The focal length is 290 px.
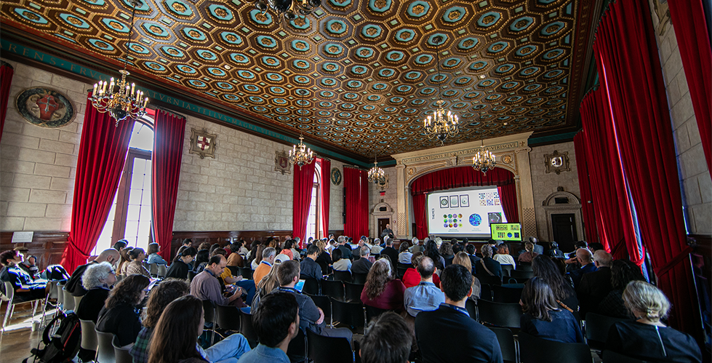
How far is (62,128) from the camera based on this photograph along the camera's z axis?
604 cm

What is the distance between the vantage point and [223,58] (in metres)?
6.59

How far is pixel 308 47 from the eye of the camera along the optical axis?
6215 millimetres

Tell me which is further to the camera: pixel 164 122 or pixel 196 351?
pixel 164 122

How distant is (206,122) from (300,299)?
26.6 feet

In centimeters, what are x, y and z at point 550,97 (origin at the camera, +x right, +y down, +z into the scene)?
(578, -251, 852)

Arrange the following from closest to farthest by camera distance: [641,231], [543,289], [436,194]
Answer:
[543,289] < [641,231] < [436,194]

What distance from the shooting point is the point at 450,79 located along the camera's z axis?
24.9ft

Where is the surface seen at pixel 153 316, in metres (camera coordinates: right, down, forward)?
(-1.25, 0.83, 1.77)

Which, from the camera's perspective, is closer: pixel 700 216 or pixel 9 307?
pixel 700 216

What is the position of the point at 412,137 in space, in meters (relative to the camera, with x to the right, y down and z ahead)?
(2.46, -1.90, 12.44)

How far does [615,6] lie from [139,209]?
33.8 ft

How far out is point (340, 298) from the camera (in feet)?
14.0

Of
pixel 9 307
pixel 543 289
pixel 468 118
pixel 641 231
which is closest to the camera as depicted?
pixel 543 289

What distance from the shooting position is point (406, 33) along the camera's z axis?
18.8 ft

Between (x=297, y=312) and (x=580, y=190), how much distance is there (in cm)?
1178

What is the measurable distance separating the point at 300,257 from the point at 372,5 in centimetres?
544

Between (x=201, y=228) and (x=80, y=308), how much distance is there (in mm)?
6106

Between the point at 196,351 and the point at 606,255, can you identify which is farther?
the point at 606,255

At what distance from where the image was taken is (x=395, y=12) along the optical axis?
5164mm

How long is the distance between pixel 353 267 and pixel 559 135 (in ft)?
34.7

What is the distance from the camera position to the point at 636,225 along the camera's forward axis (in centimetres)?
421

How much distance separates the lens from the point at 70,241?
5863 millimetres
